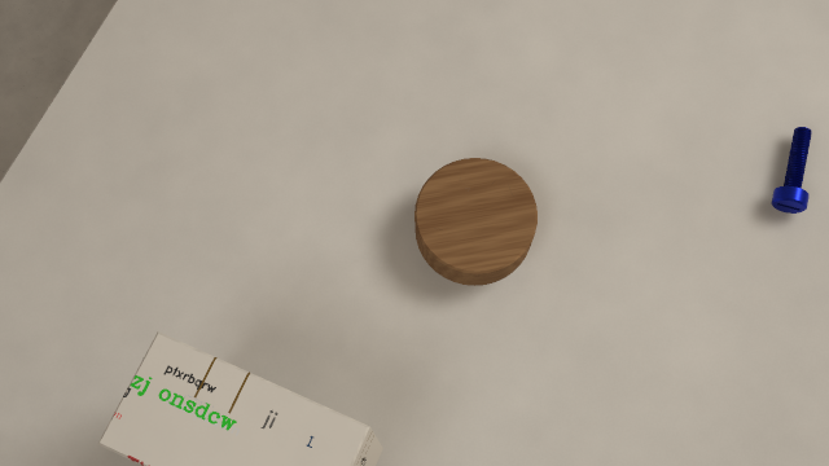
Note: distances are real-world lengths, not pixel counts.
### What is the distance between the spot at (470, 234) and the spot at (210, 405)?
141 mm.

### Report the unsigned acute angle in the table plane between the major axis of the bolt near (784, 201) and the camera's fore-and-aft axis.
20°.

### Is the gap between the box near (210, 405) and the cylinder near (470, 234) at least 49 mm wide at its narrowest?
Yep.

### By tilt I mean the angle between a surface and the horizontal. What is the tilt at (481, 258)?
0°.

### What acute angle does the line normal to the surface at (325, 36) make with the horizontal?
90°.

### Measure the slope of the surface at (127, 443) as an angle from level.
0°.

